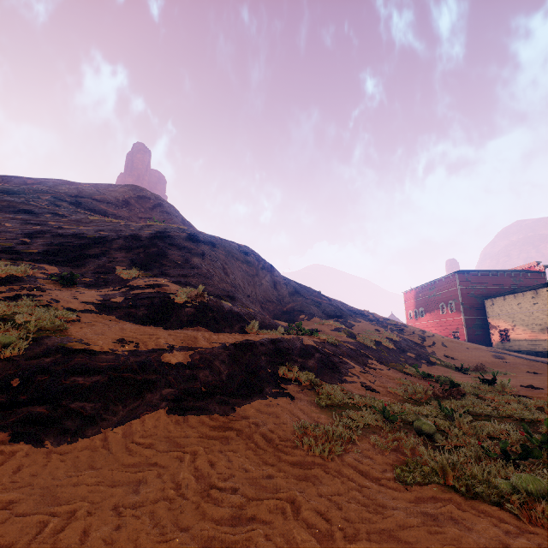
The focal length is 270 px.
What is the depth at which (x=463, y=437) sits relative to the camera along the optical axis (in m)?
4.62

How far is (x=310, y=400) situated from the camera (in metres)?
6.03

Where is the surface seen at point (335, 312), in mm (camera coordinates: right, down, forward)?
(5066, 3224, 22672)

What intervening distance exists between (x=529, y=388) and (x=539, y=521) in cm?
1058

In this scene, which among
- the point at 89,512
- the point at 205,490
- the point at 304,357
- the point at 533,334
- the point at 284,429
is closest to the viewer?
the point at 89,512

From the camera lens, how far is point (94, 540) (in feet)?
6.76

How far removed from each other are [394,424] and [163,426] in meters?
3.90

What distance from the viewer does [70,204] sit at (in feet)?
75.3

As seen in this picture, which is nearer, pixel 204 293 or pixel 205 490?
pixel 205 490

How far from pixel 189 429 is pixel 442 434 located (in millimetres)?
4391

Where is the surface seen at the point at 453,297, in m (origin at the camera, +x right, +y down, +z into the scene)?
(24.80, 3.25, 37.88)

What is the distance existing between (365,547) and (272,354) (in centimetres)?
528

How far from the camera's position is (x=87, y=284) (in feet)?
31.9

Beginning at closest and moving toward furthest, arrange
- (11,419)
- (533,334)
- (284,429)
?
(11,419), (284,429), (533,334)

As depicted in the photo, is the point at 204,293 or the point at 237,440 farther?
the point at 204,293

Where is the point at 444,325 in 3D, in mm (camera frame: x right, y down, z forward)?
(24801, 7521, 39781)

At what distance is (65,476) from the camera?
2.82 m

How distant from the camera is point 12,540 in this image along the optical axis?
2039 millimetres

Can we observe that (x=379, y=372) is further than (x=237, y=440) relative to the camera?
Yes

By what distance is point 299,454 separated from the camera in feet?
12.5

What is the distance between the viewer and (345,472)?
136 inches

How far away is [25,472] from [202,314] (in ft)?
21.6

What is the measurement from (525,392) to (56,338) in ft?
44.4
